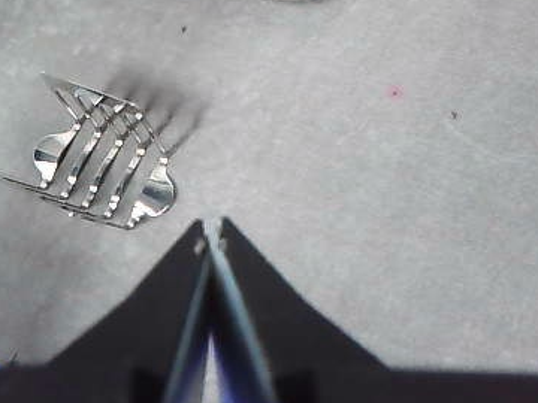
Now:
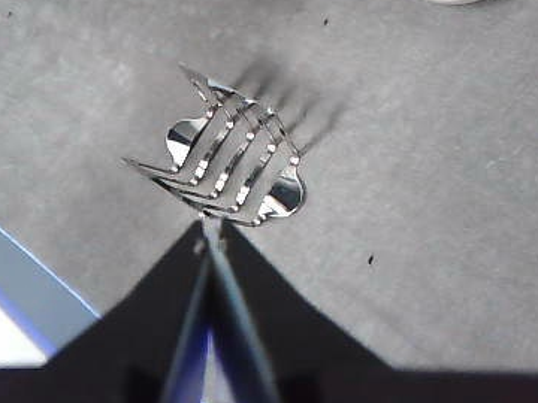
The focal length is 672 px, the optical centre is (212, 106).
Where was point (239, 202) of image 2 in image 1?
[112, 208]
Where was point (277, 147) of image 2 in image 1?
[146, 150]
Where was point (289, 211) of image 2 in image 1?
[161, 210]
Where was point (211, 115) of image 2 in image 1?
[79, 128]
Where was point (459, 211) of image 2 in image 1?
[319, 186]
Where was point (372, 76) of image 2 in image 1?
[231, 74]
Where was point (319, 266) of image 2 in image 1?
hidden
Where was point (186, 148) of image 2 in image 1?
[53, 164]
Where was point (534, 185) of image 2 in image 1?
[381, 154]
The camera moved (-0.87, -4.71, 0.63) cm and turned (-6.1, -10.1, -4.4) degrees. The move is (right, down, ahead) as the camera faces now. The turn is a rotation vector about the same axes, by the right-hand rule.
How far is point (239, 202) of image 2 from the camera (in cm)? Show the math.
Same point in image 1: (112, 208)
Lens distortion: small
Corrected for the turn = (112, 208) rotated by (6.1, 10.1, 4.4) degrees = (227, 132)
Shift in y = 132 - 202 = -70 px
Pixels from centre = 132 - 106 = 26 px
Depth = (focal length × move down - pixels from centre × move ahead) / shift = (672 × (-4.71) - 26 × 0.63) / (-70) = (-3165.12 - 16.38) / (-70) = -3181.5 / (-70) = 45.5 cm
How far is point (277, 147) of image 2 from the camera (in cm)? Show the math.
Same point in image 1: (146, 150)
Lens distortion: small
Corrected for the turn = (146, 150) rotated by (6.1, 10.1, 4.4) degrees = (264, 78)
Shift in y = 78 - 147 = -69 px
Pixels from centre = 78 - 106 = -28 px
Depth = (focal length × move down - pixels from centre × move ahead) / shift = (672 × (-4.71) - (-28) × 0.63) / (-69) = (-3165.12 - (-17.64)) / (-69) = -3147.48 / (-69) = 45.6 cm
